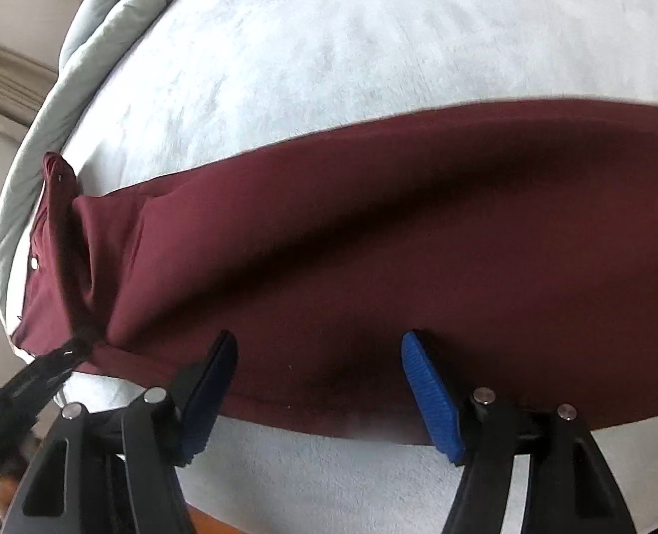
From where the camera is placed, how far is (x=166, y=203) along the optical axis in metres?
0.194

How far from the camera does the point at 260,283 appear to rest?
16.1cm

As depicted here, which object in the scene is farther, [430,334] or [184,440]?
[430,334]

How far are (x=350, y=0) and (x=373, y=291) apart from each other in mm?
286

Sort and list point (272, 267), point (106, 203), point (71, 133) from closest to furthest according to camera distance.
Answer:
point (272, 267) → point (106, 203) → point (71, 133)

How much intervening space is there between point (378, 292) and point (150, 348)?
16.7 cm

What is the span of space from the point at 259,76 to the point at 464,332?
27.1 centimetres

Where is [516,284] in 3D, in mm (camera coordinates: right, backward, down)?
(82, -116, 8)

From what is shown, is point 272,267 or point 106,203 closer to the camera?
point 272,267

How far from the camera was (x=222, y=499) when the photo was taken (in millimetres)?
154

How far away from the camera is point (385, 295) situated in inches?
5.42

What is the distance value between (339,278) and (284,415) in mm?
78

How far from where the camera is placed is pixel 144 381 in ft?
0.590

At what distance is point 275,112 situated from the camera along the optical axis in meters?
0.224

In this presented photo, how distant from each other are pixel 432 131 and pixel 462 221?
0.141 ft

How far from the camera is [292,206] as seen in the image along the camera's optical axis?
14.2 centimetres

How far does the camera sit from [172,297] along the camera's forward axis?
17.4 centimetres

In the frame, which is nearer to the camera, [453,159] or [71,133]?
[453,159]

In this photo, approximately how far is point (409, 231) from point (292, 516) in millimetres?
171

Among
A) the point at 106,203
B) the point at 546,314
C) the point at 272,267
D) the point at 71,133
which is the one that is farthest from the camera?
the point at 71,133

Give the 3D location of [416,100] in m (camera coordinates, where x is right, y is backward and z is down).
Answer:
(0.056, -0.170, -0.105)

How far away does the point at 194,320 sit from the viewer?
0.176m

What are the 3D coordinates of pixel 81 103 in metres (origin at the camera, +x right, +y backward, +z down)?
(-0.613, -0.495, -0.407)
